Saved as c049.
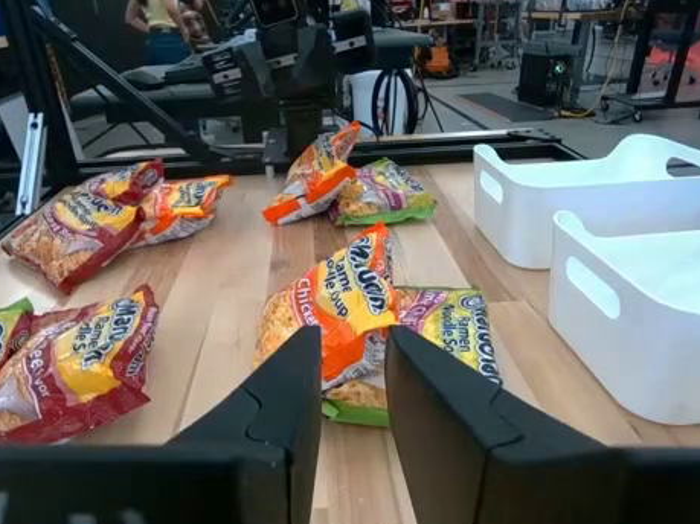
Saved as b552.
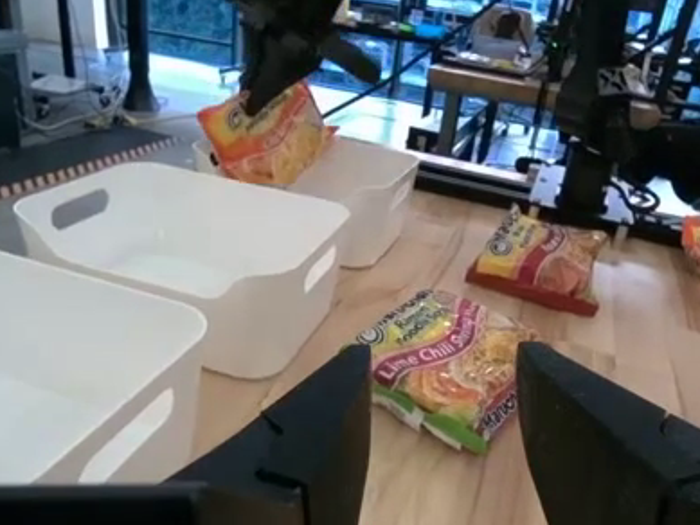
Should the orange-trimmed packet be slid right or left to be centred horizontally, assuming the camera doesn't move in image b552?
left
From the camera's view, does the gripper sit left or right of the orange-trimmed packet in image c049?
right
